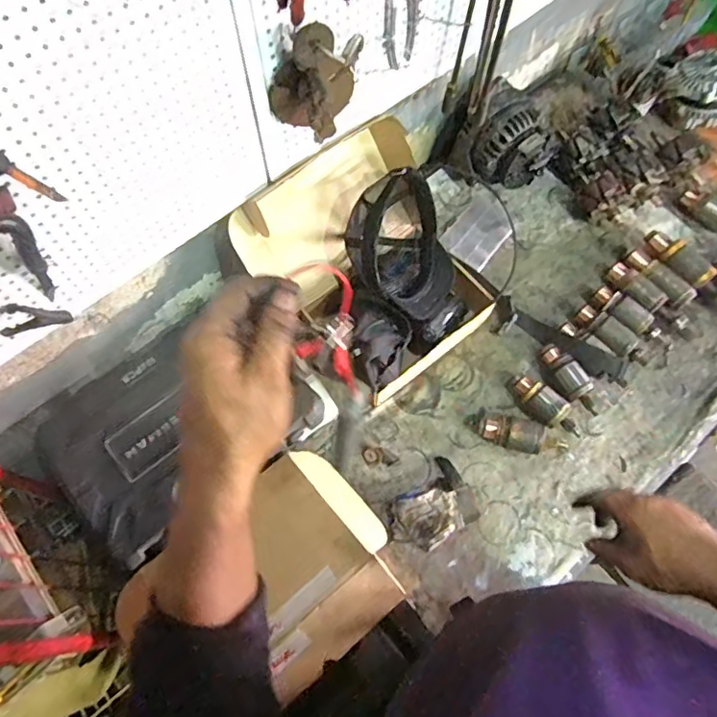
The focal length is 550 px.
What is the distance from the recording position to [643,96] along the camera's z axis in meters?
1.210

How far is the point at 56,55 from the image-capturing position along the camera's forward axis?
48.8cm

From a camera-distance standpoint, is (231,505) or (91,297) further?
(91,297)

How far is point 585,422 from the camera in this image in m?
0.938

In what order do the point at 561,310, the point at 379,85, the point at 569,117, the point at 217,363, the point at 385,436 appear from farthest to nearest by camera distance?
the point at 569,117
the point at 561,310
the point at 385,436
the point at 379,85
the point at 217,363

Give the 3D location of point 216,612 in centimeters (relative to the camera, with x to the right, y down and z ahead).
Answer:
(-8.3, 15.0, 32.5)

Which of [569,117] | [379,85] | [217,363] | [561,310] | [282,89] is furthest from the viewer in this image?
[569,117]

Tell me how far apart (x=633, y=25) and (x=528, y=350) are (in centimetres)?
95.1

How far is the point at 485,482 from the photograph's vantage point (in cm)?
89.1

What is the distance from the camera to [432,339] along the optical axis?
91.8 cm

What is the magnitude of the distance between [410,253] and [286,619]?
606mm

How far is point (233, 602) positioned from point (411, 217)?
2.569 feet

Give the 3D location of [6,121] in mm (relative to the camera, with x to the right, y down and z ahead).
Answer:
(-315, -212, 497)

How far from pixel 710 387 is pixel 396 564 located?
628 millimetres

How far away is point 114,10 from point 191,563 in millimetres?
478

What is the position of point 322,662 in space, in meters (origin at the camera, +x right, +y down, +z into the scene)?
(-0.045, 0.380, 0.688)

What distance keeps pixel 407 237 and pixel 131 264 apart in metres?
0.465

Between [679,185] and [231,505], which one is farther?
[679,185]

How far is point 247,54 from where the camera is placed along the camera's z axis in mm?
634

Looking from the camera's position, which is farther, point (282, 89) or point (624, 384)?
point (624, 384)

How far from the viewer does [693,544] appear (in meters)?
0.480

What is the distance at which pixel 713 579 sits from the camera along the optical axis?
0.463 metres

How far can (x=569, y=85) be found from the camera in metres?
1.243
